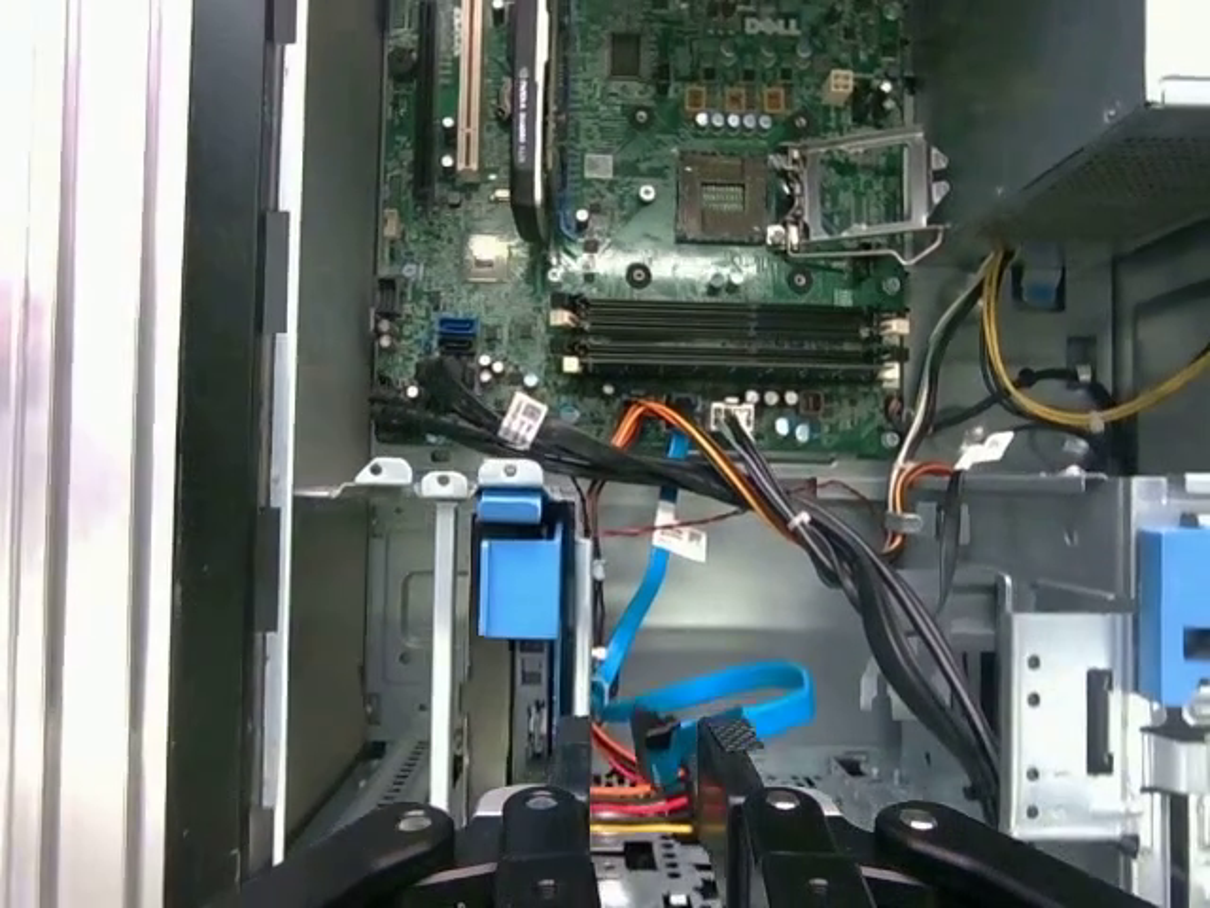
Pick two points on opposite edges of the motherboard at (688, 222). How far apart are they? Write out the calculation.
Actual size ≈ 23.6 cm
Edges: (380, 210), (909, 232)
Apparent size = √((909 − 380)² + (232 − 210)²) = 529 px
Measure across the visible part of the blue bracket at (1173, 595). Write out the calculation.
Actual size ≈ 4.6 cm
Edges: (1173, 528), (1173, 706)
Apparent size = 706 − 528 = 178 px
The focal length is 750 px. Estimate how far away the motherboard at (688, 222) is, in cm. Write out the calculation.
Depth = focal length × actual size / apparent size = 750 × 23.6 / 529 = 33.5 cm
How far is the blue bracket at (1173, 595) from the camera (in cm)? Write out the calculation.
Depth = focal length × actual size / apparent size = 750 × 4.6 / 178 = 19.4 cm
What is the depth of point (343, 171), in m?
0.287
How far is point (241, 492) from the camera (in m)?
0.184
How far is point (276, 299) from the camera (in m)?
0.191
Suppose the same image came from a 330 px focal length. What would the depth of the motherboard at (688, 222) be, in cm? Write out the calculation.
Depth = focal length × actual size / apparent size = 330 × 23.6 / 529 = 14.7 cm
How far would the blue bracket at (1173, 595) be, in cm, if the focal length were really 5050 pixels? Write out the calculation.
Depth = focal length × actual size / apparent size = 5050 × 4.6 / 178 = 130.5 cm
